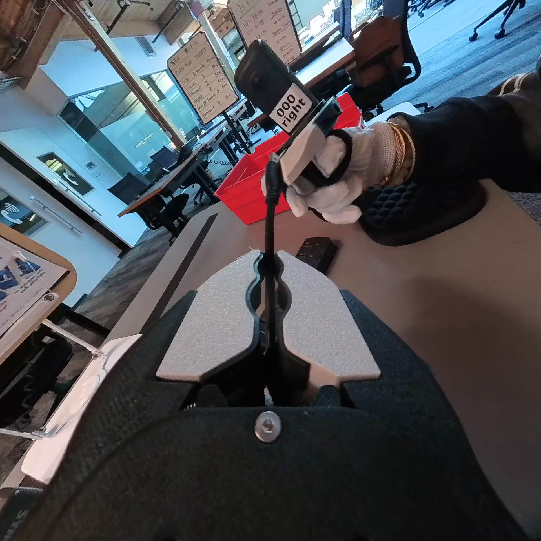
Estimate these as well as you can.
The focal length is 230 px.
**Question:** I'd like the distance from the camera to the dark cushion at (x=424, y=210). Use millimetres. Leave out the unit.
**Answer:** 261

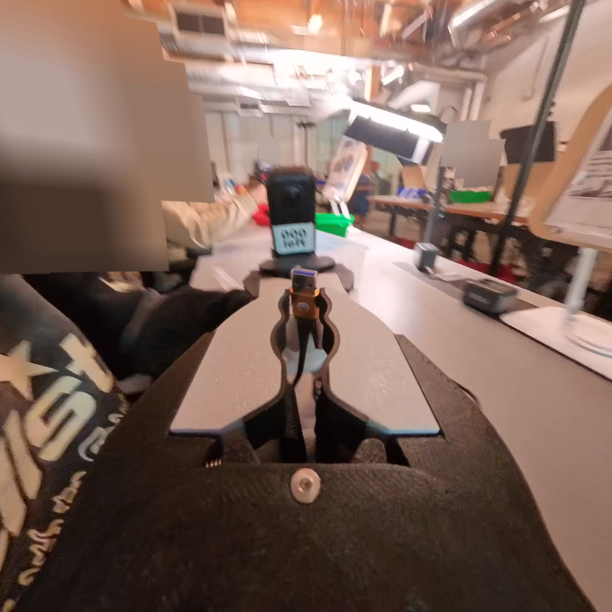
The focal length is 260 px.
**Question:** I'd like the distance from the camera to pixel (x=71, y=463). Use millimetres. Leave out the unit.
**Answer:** 239

